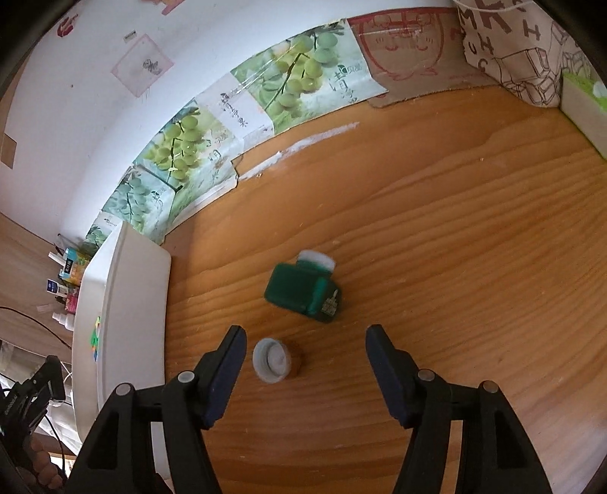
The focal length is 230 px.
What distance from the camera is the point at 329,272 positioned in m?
0.141

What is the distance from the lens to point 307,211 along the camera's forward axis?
19.8 centimetres

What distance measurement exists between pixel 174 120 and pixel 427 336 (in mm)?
376

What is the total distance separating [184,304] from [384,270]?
0.683ft

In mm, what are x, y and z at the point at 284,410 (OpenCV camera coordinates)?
(-16, 101, 144)

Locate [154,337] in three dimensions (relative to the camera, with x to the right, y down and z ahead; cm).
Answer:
(-17.0, 7.7, 21.3)

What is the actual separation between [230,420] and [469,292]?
0.203m

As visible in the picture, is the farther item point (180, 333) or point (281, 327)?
point (180, 333)

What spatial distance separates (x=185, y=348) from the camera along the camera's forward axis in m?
0.209

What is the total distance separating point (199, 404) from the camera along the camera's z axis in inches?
2.48

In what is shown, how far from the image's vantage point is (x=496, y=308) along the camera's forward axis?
107mm

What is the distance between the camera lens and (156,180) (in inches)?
12.64

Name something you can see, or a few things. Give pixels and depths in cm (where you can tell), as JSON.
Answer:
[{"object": "patterned bag", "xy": [512, 46]}, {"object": "dark green bottle", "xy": [302, 293], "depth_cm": 12.9}]

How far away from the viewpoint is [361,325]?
5.69 inches

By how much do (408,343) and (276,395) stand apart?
99mm

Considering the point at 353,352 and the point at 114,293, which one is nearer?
the point at 353,352

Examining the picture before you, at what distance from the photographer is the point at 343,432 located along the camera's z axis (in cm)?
12.2

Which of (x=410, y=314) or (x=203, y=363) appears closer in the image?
(x=203, y=363)
